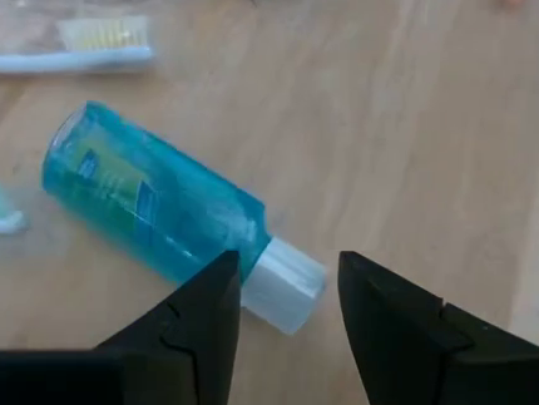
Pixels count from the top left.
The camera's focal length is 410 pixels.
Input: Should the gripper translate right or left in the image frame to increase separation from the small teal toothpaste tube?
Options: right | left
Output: right
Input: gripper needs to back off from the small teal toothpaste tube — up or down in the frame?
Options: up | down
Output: down
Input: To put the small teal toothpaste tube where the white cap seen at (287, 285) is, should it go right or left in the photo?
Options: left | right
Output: right
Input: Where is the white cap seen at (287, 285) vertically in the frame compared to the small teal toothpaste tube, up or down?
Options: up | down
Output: down
